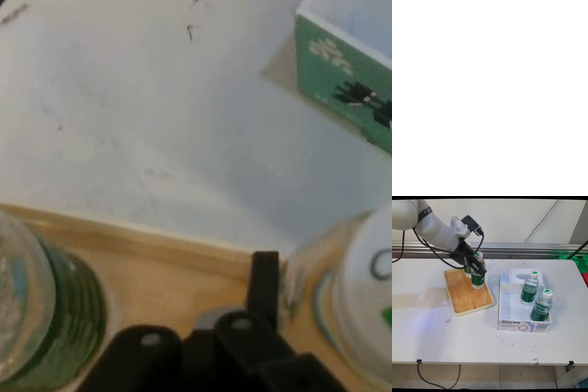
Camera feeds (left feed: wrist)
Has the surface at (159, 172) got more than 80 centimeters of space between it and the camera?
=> no
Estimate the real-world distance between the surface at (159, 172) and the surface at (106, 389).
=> Between the surface at (159, 172) and the surface at (106, 389), the distance is 26.5 centimeters.
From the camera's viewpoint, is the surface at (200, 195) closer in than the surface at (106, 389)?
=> no
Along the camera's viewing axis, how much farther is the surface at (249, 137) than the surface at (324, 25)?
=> Measured from the camera, the surface at (249, 137) sits behind the surface at (324, 25) by 8.0 centimeters.
